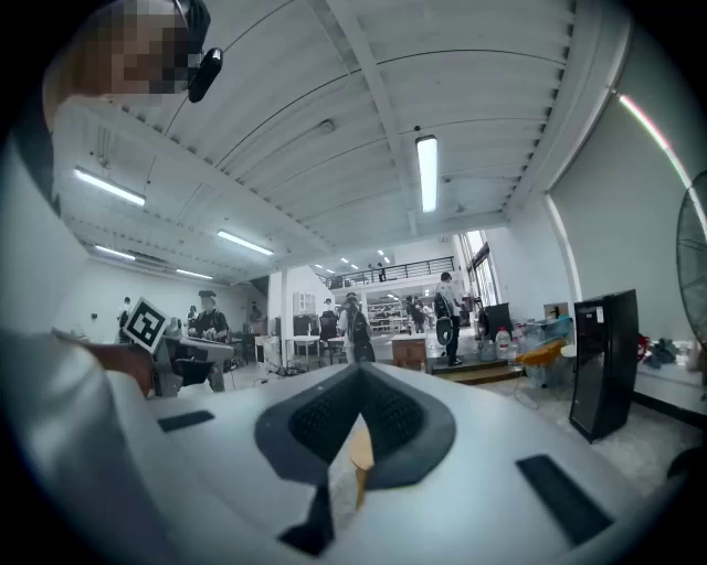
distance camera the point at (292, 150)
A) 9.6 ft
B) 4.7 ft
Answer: B)
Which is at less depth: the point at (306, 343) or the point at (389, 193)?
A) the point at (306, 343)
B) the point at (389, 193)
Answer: B)
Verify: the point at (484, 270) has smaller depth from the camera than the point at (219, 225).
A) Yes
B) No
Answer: B)
